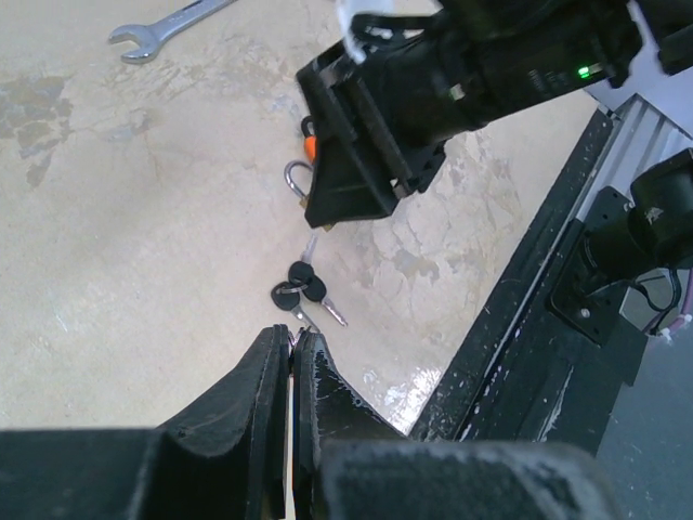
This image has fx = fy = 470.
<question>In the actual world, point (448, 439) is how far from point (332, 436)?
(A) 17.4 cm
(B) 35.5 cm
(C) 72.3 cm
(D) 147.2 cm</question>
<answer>(B) 35.5 cm</answer>
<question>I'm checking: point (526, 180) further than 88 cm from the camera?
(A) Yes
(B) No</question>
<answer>(B) No</answer>
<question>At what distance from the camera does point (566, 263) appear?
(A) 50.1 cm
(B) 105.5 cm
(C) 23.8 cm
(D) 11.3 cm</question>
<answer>(A) 50.1 cm</answer>
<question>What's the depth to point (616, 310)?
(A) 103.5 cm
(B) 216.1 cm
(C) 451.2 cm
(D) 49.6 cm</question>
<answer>(D) 49.6 cm</answer>
